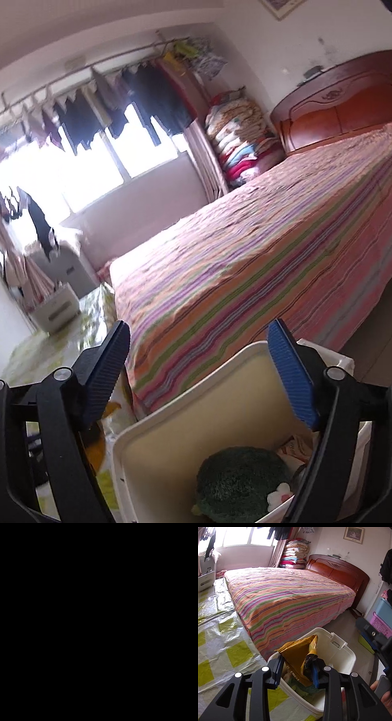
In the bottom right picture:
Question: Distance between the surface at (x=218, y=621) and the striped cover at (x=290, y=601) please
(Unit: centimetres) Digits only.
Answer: 32.2

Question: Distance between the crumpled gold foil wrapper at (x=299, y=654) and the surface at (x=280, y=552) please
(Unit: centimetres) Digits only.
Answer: 304.8

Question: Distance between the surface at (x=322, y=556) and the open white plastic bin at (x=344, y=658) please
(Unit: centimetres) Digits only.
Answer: 258.9

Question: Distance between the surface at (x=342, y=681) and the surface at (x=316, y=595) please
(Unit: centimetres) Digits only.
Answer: 59.4

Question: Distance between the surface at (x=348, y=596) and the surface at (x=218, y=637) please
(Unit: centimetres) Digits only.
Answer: 147.9

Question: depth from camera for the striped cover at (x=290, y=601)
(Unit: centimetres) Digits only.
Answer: 42.5

